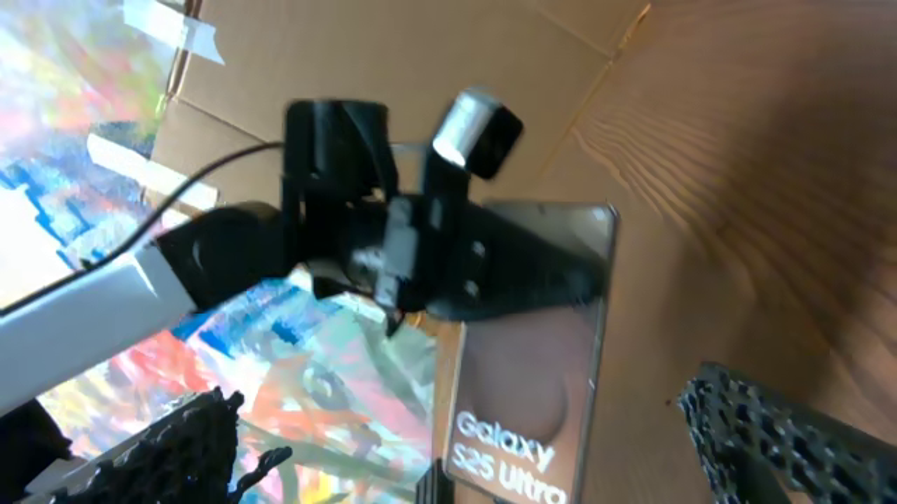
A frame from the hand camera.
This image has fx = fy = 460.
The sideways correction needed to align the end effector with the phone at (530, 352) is 4 centimetres right.
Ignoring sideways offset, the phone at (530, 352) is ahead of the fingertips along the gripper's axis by 12 centimetres.
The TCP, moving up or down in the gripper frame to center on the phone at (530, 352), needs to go 8 centimetres down.
